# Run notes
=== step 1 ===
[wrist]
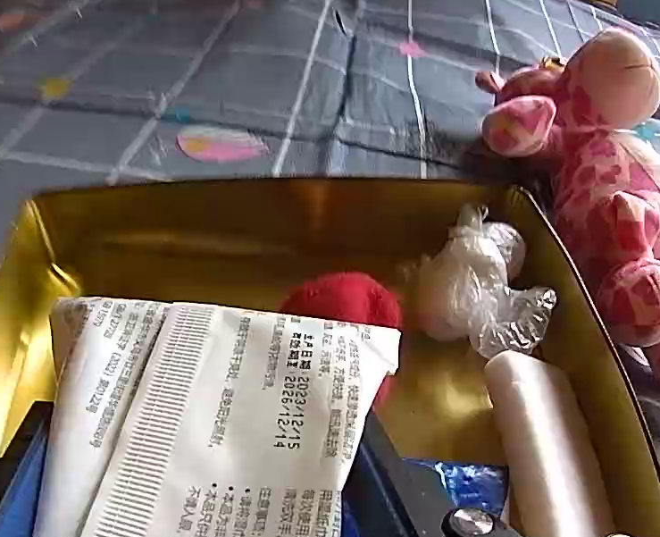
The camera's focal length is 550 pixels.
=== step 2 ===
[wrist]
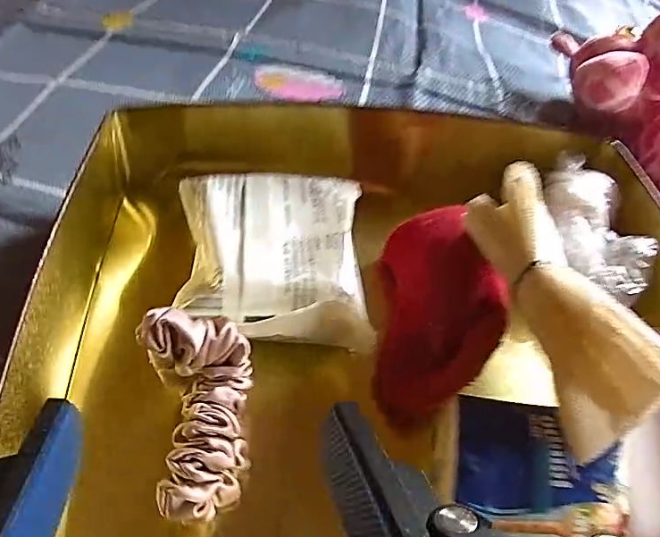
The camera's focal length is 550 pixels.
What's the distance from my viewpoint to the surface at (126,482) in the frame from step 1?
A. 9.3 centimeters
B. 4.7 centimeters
A.
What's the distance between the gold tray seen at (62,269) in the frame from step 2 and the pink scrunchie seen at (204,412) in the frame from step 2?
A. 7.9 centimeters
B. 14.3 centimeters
A.
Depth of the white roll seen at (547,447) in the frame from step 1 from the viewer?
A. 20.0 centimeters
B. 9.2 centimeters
A.
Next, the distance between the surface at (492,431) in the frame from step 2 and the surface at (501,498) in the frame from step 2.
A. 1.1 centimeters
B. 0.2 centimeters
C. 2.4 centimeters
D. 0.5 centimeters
C.
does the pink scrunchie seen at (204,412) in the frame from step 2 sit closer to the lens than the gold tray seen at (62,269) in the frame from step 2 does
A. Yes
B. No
A.
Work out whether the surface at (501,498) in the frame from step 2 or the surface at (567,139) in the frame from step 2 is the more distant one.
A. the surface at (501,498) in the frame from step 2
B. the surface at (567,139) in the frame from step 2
B.
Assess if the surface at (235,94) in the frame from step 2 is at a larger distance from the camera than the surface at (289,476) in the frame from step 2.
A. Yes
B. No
A.
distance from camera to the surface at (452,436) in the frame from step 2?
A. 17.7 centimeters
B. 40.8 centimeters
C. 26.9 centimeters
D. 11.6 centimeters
A.
